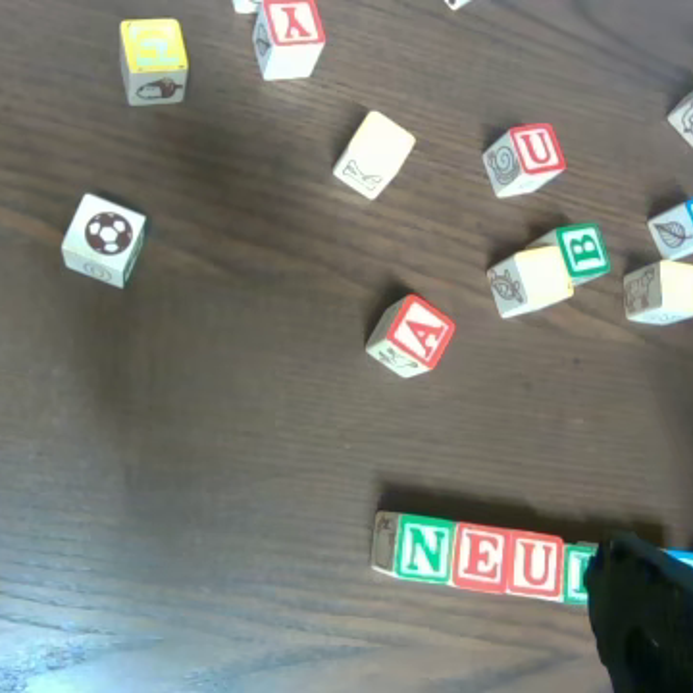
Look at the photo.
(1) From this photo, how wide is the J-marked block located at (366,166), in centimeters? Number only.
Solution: 2.9
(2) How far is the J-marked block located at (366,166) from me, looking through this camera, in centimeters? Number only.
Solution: 33.9
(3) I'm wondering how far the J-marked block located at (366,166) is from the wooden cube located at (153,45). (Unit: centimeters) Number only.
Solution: 12.6
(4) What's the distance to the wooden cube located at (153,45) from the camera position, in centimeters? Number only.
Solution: 31.5
